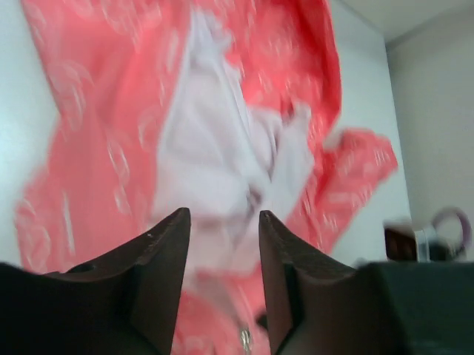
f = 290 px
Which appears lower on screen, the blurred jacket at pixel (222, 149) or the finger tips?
In the image, the finger tips appear lower than the blurred jacket at pixel (222, 149).
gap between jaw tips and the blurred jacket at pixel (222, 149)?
My estimate: 188 millimetres.
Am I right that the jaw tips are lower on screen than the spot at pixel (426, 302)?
No.
